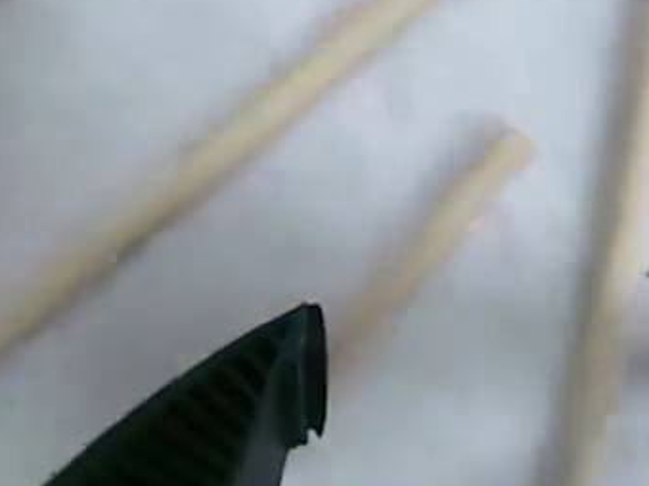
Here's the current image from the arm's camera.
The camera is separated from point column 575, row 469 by 14.5 cm.
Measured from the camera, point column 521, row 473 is 14.8 cm away.
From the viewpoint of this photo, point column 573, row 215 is 13.0 cm away.
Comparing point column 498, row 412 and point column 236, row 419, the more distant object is point column 498, row 412.
